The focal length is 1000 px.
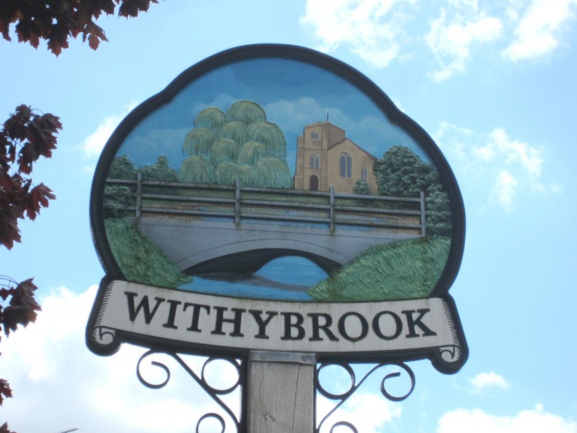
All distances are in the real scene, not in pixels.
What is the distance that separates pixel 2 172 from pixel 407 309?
3833 mm

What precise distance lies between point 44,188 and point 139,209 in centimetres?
215

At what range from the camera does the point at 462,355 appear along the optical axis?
864 centimetres

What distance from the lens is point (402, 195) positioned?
31.1ft

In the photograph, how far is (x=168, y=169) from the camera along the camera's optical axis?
9.21 meters

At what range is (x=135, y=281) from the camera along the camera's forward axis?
8608mm

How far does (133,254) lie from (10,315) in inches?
88.4

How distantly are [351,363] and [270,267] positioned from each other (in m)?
1.13

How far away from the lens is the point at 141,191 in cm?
907

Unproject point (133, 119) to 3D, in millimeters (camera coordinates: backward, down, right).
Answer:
(-9336, -906, -1443)

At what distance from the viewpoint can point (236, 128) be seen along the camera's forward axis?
9.47m

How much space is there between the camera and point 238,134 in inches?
372

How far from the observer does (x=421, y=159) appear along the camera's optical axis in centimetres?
964

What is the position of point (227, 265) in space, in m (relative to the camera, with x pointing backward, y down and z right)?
(-8.94, 0.44, -0.54)

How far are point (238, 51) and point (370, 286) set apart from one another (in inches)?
107

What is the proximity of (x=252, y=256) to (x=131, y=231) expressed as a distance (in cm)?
110

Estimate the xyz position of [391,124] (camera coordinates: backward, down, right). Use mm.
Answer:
(-9791, -899, 1009)

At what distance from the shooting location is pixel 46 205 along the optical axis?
684 centimetres
